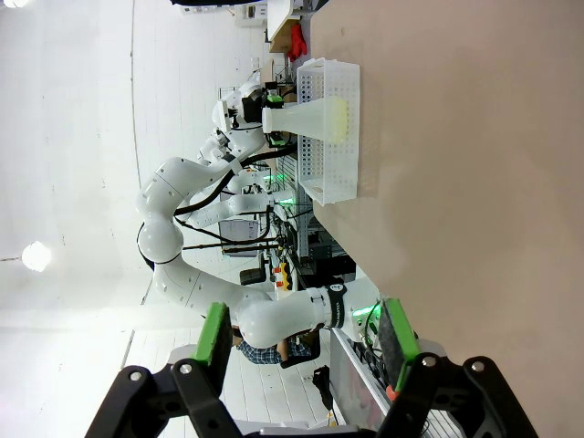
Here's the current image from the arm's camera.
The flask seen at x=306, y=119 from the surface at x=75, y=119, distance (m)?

4.46 m

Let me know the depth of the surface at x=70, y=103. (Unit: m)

3.60 m

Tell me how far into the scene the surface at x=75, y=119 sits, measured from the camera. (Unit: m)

3.67 m

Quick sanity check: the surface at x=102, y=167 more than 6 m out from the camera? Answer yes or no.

no

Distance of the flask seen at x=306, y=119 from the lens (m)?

0.66 m

